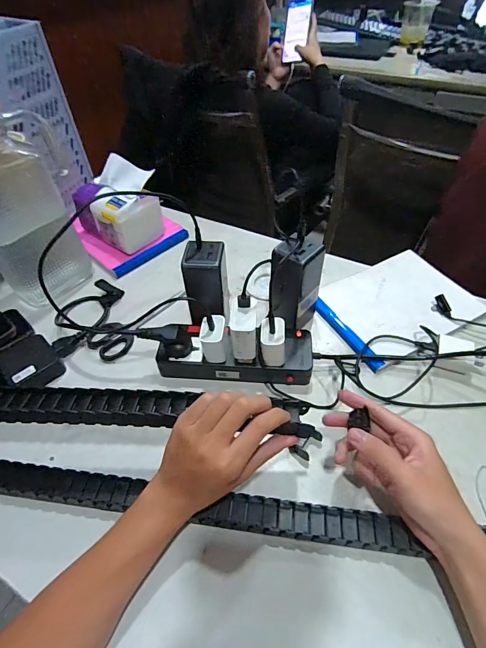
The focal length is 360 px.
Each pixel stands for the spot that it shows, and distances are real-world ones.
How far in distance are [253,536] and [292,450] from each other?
95 mm

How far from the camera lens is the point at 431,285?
0.575 metres

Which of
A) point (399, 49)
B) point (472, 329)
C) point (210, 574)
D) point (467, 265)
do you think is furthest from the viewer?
point (399, 49)

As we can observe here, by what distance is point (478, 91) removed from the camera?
1283 millimetres

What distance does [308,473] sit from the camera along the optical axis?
0.395 m

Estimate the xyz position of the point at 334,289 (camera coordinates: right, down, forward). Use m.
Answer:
(0.149, -0.057, 0.589)

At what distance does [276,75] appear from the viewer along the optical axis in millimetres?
1208

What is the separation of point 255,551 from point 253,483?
6.1 cm

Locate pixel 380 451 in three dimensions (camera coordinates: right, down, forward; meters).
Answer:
(0.121, 0.112, 0.318)

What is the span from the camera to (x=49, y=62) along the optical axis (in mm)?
626

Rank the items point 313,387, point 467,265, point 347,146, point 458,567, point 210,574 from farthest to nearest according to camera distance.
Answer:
point 347,146 → point 467,265 → point 313,387 → point 210,574 → point 458,567

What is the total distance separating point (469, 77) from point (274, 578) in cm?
167.8

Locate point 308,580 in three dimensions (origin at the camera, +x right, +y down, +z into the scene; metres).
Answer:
(0.060, 0.234, 0.330)

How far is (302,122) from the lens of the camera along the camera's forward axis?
0.958 meters

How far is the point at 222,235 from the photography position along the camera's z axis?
689 millimetres

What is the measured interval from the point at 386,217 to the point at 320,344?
467 millimetres

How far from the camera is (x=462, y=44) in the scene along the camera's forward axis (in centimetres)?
144.2

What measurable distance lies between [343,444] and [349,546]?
0.308 ft

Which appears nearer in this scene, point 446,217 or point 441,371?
point 441,371

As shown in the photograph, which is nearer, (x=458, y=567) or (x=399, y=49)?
(x=458, y=567)

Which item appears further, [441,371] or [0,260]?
[0,260]

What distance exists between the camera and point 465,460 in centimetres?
39.8

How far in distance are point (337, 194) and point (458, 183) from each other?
0.293m
